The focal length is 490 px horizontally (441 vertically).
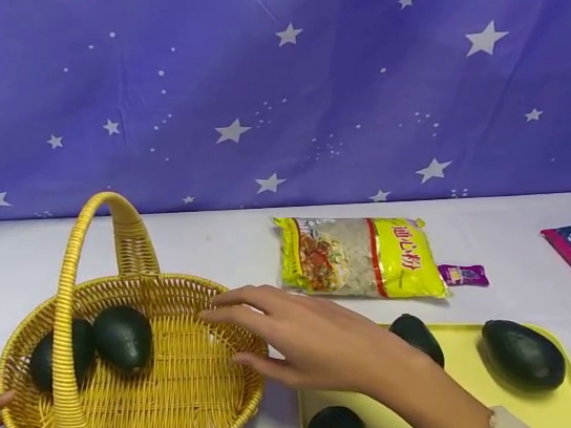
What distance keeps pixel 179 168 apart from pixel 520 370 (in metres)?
0.475

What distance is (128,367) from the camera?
0.495 m

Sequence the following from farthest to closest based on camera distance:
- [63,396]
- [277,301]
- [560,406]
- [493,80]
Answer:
[493,80], [560,406], [277,301], [63,396]

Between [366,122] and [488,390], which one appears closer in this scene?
[488,390]

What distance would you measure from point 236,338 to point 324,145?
12.50 inches

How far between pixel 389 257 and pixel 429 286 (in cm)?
6.1

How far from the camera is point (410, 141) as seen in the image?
72.3 cm

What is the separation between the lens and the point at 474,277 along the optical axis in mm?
679

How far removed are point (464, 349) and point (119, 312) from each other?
0.395 meters

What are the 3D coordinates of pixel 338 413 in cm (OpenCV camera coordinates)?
(5.1, 21.7, 48.0)

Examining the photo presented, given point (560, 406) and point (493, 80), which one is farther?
point (493, 80)

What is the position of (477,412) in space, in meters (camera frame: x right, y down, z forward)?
(0.142, 0.165, 0.380)

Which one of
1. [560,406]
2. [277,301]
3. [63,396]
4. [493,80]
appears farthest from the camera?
[493,80]

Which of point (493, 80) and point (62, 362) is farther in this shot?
point (493, 80)

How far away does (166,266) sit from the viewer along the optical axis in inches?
27.12

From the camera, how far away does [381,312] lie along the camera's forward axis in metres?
0.644

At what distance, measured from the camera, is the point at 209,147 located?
63.4cm

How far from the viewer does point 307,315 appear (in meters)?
0.403

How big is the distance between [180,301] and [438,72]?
1.466ft

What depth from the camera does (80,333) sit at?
511 mm

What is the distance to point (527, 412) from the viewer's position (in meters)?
0.536

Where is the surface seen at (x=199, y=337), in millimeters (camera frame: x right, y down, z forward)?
(-101, 162, 566)

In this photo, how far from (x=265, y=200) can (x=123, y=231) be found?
305mm
